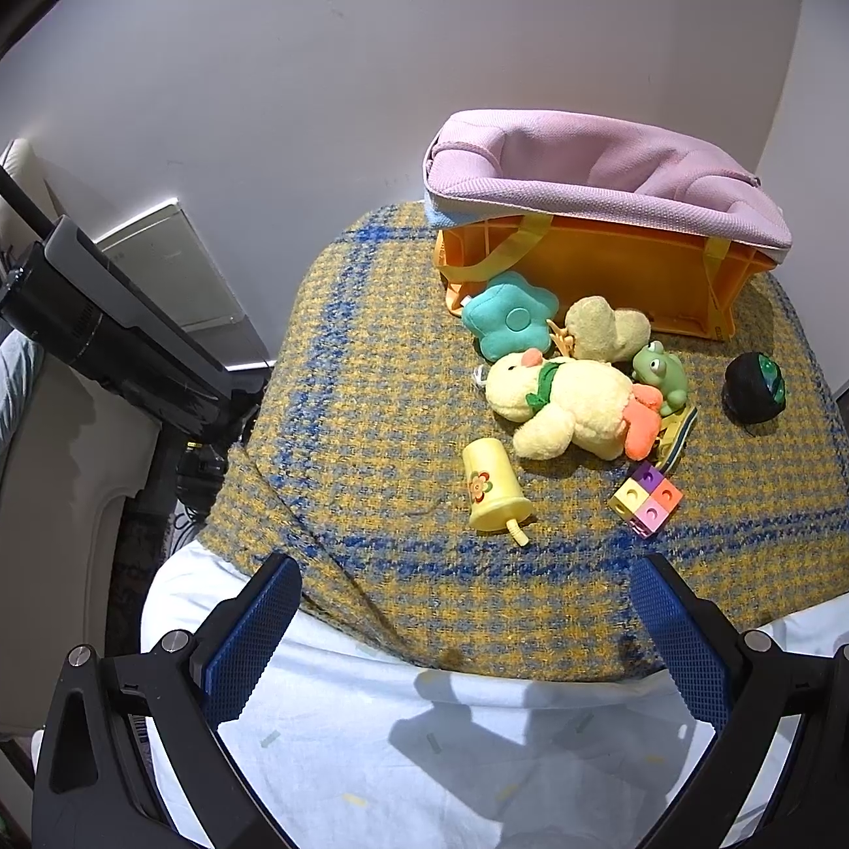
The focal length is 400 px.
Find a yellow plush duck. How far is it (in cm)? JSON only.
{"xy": [569, 405], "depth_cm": 26.0}
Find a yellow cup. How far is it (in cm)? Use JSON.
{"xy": [490, 484], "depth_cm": 26.5}
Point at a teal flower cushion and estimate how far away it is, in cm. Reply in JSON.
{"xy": [510, 317], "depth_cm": 32.1}
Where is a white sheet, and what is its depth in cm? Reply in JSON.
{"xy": [471, 738], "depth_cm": 19.4}
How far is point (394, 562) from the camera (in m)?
0.274
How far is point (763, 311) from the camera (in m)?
0.359
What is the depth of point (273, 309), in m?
0.872
